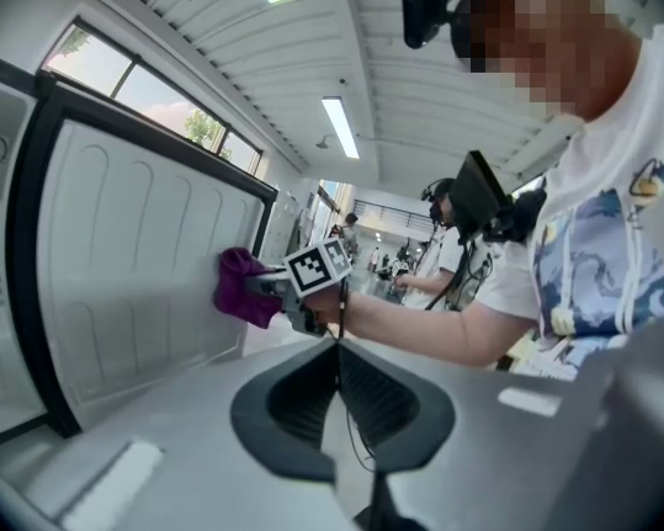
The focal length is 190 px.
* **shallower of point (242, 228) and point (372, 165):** Point (242, 228)
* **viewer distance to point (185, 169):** 0.180 m
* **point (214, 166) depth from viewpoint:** 0.213 m
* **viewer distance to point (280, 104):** 2.004 m
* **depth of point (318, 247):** 0.259 m
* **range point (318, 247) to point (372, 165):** 3.337 m
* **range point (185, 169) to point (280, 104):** 2.852 m
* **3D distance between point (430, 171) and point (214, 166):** 3.419 m
